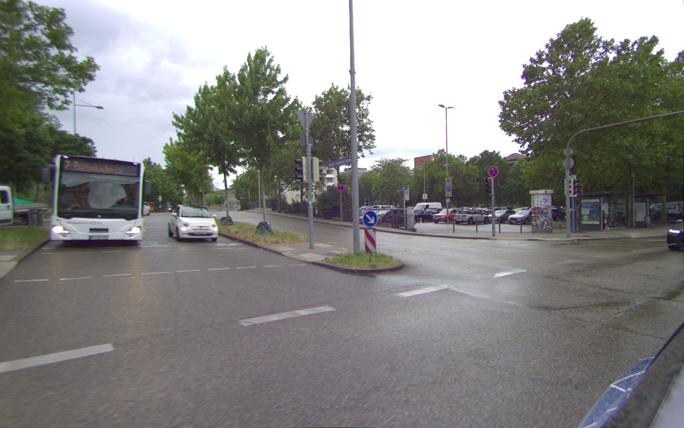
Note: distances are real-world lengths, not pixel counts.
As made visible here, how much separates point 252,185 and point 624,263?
54.1 metres

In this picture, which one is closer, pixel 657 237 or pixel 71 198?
pixel 71 198

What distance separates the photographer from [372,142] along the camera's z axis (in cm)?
3215

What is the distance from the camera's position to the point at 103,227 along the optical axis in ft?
37.9

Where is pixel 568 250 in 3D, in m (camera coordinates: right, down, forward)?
(8.26, 1.41, 12.66)

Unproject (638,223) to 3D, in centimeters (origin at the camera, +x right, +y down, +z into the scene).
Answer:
(2347, 100, 2759)

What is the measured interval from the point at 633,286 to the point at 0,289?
1163cm

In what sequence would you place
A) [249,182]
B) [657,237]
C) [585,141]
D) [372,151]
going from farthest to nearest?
[249,182]
[372,151]
[585,141]
[657,237]

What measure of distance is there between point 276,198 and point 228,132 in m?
29.0

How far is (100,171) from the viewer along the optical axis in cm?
1171

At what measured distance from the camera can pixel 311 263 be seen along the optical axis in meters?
9.88

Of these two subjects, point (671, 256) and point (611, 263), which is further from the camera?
point (671, 256)

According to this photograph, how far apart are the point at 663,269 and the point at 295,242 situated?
11.2m

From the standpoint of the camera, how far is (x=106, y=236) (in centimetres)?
1156

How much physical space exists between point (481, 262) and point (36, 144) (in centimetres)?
3235

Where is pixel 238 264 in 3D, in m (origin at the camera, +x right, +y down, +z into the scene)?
(-2.58, 1.36, 9.19)

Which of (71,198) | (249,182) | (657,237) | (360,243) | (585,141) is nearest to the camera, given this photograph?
(360,243)

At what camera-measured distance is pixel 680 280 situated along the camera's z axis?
7521 mm

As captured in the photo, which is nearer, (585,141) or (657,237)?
(657,237)

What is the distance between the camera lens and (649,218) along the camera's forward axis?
28.0 meters

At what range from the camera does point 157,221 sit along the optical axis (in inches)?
1064

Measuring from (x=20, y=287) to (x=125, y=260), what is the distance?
315 centimetres

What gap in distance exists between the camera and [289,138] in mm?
15709
